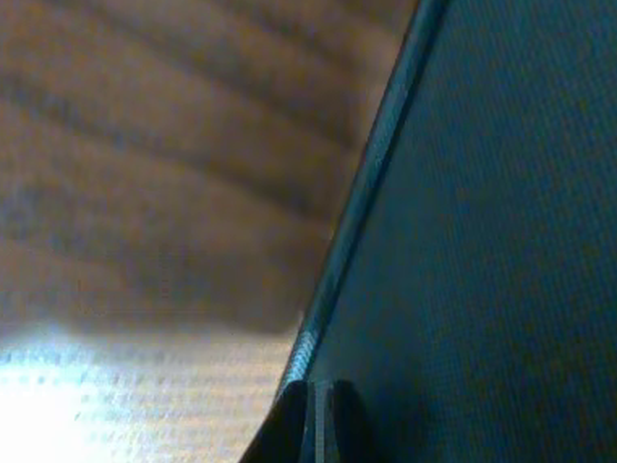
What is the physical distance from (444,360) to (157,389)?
5.5cm

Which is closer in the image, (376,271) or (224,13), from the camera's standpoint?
(224,13)

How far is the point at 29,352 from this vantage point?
83 millimetres

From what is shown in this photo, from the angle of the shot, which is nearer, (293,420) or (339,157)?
(293,420)

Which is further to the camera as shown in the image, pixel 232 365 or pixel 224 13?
pixel 232 365

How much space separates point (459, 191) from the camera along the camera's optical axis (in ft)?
0.323

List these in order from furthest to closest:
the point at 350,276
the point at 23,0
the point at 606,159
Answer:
the point at 350,276 → the point at 606,159 → the point at 23,0

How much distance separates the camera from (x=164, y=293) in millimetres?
91

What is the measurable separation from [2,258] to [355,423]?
2.18 inches

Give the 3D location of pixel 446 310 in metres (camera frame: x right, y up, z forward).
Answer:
(0.027, -0.015, 0.102)

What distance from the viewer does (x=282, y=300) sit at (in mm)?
104

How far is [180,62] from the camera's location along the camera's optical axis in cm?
7.6

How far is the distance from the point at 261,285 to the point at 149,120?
0.124ft

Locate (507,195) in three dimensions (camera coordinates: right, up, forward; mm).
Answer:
(36, 7, 95)

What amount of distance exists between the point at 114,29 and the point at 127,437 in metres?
0.072

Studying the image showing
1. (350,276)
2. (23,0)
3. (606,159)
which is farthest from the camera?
(350,276)

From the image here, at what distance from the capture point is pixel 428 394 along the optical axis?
10.5 cm

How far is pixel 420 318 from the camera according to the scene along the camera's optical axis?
0.340ft

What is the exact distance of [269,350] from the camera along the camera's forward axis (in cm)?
10.8

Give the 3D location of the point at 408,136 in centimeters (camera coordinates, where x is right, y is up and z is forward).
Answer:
(1.9, 1.8, 10.0)

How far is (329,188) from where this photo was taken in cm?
9.8

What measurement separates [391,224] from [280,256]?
2.2 centimetres

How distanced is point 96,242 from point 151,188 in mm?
12
